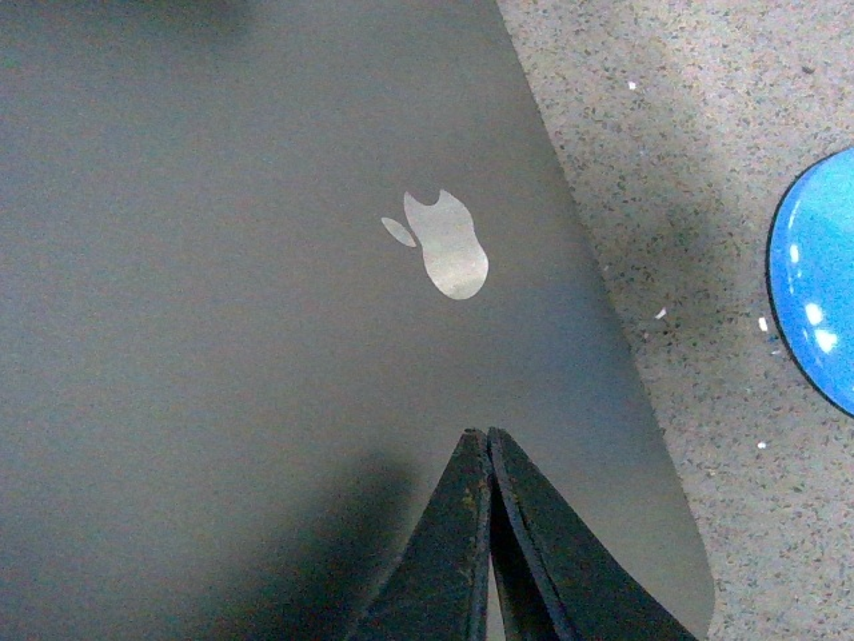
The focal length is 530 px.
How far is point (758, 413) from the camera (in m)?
0.23
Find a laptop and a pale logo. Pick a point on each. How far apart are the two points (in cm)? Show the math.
Laptop: pixel (298, 259), depth ≈ 18.8 cm
Pale logo: pixel (443, 226), depth ≈ 20.7 cm
Offset across the image ≈ 5.4 cm
Depth offset = 20.7 − 18.8 = 1.9 cm
Total distance = √(offset across the image² + depth offset²) = √(5.4² + 1.9²) = 5.7 cm
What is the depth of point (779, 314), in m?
0.24
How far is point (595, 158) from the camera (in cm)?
23.5
